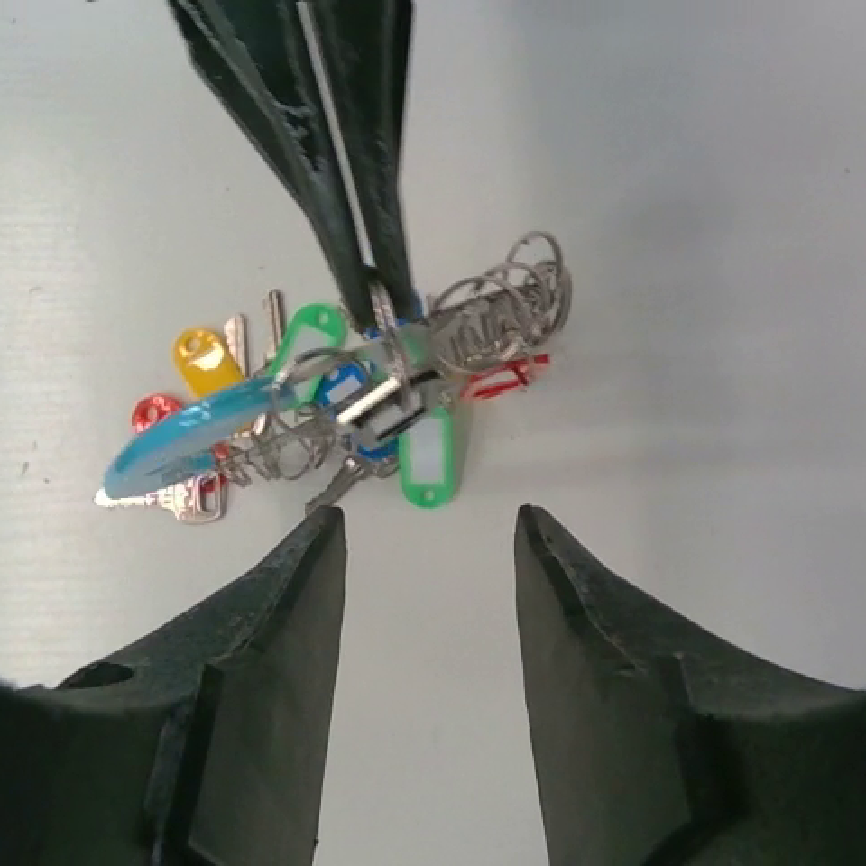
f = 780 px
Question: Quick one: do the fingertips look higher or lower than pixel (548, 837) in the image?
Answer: The fingertips are higher in the image.

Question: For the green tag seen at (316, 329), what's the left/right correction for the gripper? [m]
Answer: 0.049 metres left or so.

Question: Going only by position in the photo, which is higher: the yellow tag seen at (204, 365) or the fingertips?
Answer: The yellow tag seen at (204, 365) is higher in the photo.

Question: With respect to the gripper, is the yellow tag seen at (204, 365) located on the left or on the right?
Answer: I'm going with left.

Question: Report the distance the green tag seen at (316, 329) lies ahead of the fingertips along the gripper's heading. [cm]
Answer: Estimated 16.3 centimetres.

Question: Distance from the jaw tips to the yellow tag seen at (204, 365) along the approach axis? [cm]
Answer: Still 15.0 centimetres.

